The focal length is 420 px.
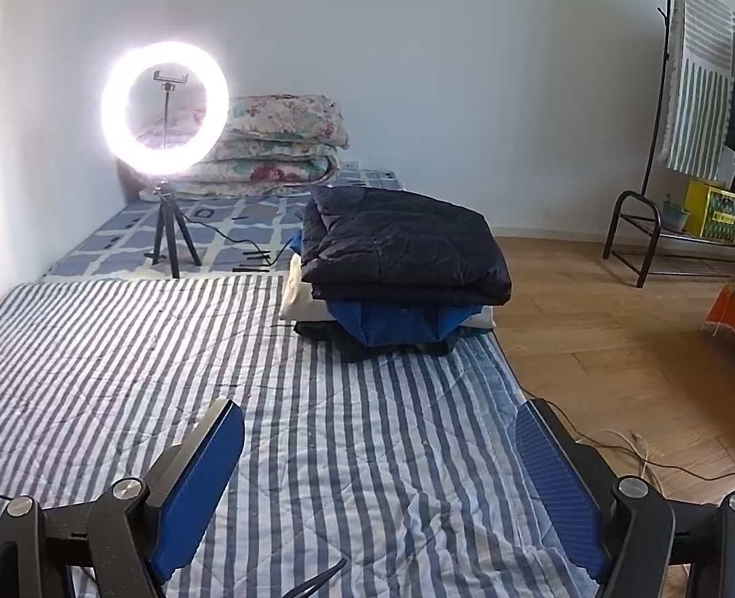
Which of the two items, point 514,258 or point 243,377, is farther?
point 514,258

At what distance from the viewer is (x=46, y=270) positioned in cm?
81.3

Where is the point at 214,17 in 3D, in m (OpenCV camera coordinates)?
(-0.610, -1.099, 1.284)

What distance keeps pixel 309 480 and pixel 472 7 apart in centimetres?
169.6

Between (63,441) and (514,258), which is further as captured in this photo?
(514,258)

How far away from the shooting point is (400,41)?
1386 millimetres

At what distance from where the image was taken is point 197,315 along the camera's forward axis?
0.615 meters

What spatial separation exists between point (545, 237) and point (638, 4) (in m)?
1.271

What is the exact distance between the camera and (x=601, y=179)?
167.2cm

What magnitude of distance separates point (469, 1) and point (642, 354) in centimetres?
143.6

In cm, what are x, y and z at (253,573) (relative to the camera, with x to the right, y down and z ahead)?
(-9.5, 22.7, 28.1)

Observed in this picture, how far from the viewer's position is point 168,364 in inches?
19.97

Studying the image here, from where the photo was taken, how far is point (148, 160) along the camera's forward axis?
26.27 inches

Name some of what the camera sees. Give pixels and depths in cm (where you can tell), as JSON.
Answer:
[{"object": "clothes rack", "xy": [726, 115]}, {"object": "mattress", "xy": [119, 358], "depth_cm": 50.9}]

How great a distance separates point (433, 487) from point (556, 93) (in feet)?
5.592

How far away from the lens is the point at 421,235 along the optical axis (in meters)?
0.561

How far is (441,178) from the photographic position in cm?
166.3
